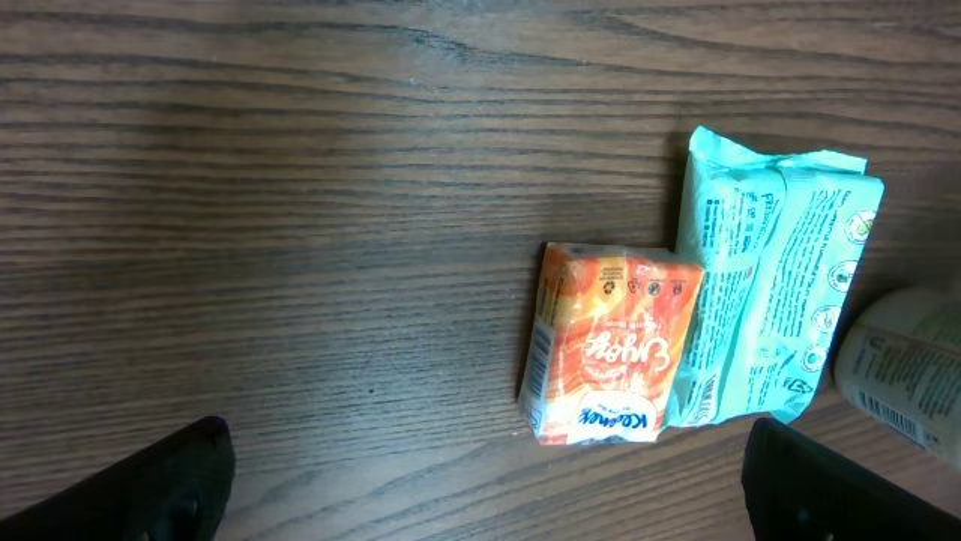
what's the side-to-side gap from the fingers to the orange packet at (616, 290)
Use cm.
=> I'd say 4.7 centimetres to the right.
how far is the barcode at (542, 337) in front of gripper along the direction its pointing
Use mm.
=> Something like 79 millimetres.
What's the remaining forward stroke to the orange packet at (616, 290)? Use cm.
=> 7.6 centimetres in the pointing direction.
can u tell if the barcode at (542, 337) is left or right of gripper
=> Hmm, right.
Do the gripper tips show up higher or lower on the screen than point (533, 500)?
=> In the frame, the gripper tips appear higher than point (533, 500).
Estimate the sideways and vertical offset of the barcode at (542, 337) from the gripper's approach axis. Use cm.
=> It's 2.3 centimetres to the right and 2.8 centimetres down.
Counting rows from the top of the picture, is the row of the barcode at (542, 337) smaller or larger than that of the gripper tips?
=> The row number is smaller for the barcode at (542, 337).
